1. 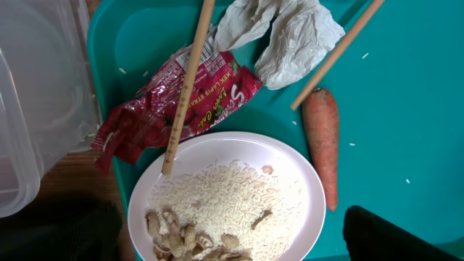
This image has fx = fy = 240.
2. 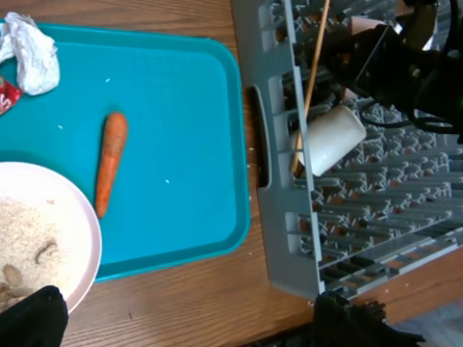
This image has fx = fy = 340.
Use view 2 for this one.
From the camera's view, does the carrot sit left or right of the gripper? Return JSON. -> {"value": "left"}
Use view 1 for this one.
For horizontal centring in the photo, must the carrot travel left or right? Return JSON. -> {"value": "left"}
